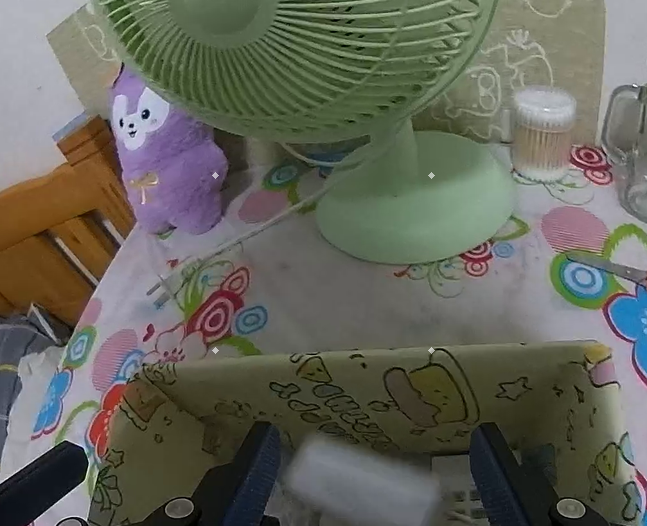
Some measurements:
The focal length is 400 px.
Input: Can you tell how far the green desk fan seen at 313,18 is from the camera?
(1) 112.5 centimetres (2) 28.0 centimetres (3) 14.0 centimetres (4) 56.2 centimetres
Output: (3) 14.0 centimetres
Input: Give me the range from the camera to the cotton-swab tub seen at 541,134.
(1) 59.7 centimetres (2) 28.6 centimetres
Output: (2) 28.6 centimetres
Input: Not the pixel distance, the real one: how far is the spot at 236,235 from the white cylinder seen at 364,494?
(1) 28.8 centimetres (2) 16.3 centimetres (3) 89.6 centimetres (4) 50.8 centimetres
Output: (1) 28.8 centimetres
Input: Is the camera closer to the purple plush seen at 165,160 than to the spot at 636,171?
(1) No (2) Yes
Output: (1) No
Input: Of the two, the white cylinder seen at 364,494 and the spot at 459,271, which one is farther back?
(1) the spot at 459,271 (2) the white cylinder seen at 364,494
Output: (1) the spot at 459,271
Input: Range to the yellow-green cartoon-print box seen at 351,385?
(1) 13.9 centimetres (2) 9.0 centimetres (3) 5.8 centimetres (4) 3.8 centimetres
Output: (1) 13.9 centimetres
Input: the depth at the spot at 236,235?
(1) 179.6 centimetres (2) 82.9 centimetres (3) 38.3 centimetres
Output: (3) 38.3 centimetres
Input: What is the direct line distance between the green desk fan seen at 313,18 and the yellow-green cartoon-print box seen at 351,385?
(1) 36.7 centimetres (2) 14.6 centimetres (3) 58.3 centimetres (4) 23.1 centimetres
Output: (2) 14.6 centimetres
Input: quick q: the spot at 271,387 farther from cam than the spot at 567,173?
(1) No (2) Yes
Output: (1) No
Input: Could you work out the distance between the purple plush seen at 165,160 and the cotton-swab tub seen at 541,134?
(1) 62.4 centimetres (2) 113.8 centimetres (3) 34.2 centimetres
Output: (3) 34.2 centimetres
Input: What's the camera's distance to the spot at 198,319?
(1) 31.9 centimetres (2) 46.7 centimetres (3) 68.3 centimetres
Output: (1) 31.9 centimetres
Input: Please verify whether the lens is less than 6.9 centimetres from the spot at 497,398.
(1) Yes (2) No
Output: (2) No
